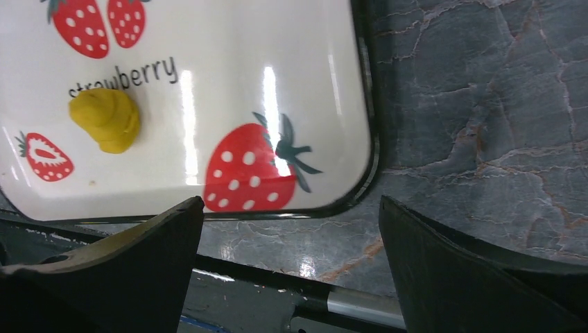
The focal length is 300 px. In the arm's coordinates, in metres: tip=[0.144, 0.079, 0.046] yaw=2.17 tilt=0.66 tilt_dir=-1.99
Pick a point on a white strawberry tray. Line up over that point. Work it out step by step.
White strawberry tray: at (229, 83)
Where the gripper would land: (315, 175)
Gap right in the picture ≈ -0.057 m
Gap up in the picture ≈ 0.053 m
Picture right, in the arm's axes = (cos(yaw), sin(yaw)) = (cos(2.17), sin(2.17)) = (-0.564, 0.826)
Picture up, in the arm's axes = (-sin(yaw), cos(yaw)) = (-0.826, -0.564)
Move = gap right × picture right + gap up × picture up = -0.057 × (-0.564, 0.826) + 0.053 × (-0.826, -0.564) = (-0.012, -0.077) m
Goal = tip + move = (0.144, 0.079) + (-0.012, -0.077) = (0.132, 0.002) m
Length of the move = √((-0.012)² + (-0.077)²) = 0.078 m
Lined up to begin with (within 0.02 m)? 0.078 ≥ 0.02, so no
